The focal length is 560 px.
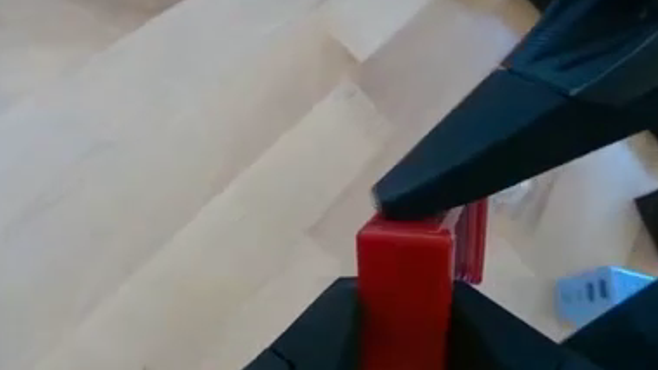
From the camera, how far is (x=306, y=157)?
1.044ft

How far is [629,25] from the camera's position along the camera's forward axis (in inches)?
4.09

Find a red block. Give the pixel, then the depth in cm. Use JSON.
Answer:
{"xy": [405, 318], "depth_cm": 9.4}

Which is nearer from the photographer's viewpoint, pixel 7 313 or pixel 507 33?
pixel 7 313

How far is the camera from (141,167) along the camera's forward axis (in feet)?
0.902

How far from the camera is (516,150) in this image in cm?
9.4

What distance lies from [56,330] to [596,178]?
1.240 feet

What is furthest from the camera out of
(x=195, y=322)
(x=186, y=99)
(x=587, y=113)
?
(x=186, y=99)

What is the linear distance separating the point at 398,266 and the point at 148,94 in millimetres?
232

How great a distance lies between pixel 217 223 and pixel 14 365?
10.5cm

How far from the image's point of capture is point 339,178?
32.3cm

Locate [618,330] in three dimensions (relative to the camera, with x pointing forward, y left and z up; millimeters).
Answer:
(138, -73, -37)

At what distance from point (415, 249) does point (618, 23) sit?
5.9 cm

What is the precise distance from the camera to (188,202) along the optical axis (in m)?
0.278

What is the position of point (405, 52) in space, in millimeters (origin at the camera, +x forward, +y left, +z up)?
(385, -52, 89)

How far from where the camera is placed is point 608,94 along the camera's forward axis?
89mm

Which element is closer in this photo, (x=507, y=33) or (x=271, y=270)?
(x=271, y=270)

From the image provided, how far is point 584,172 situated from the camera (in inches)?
16.60
